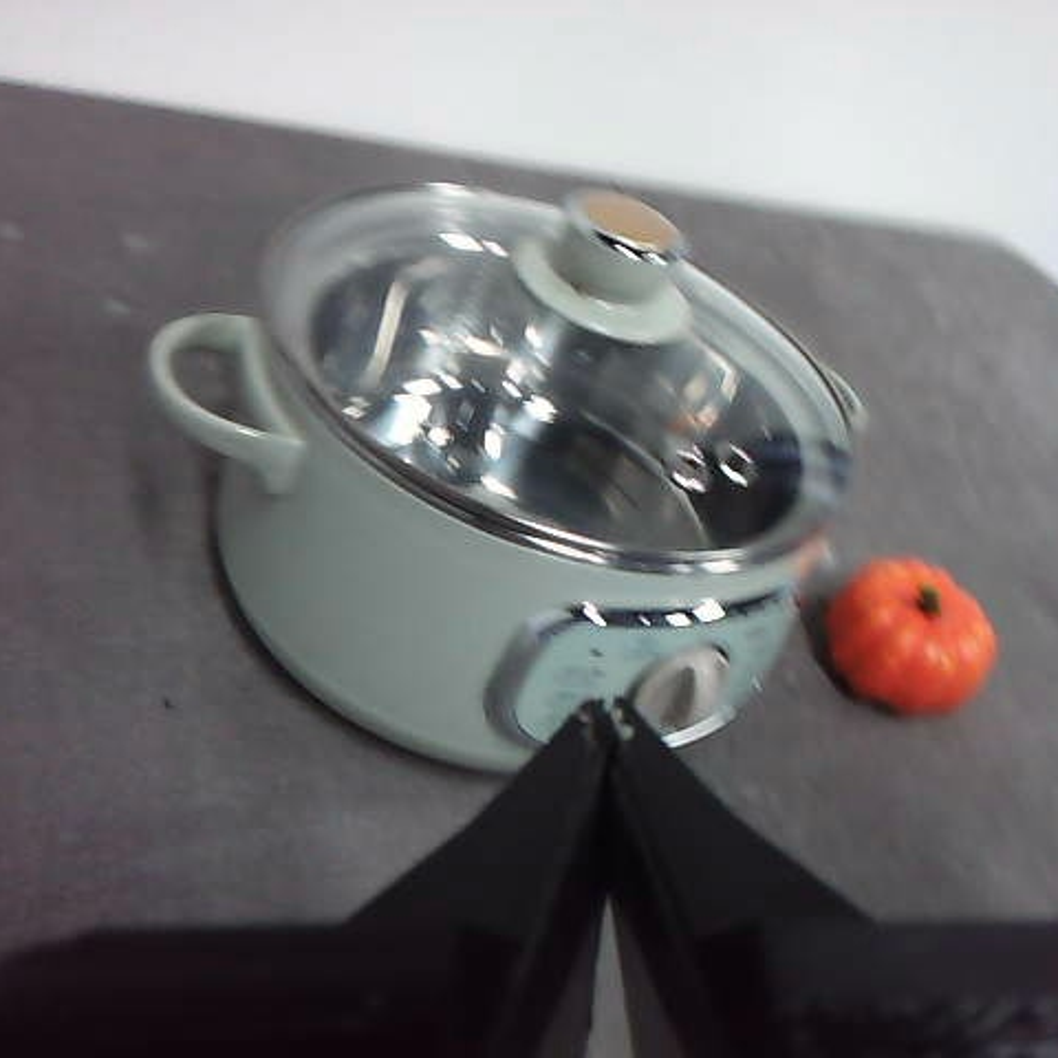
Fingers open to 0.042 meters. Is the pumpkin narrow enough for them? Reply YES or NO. NO.
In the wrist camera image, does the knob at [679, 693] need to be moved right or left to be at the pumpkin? Right.
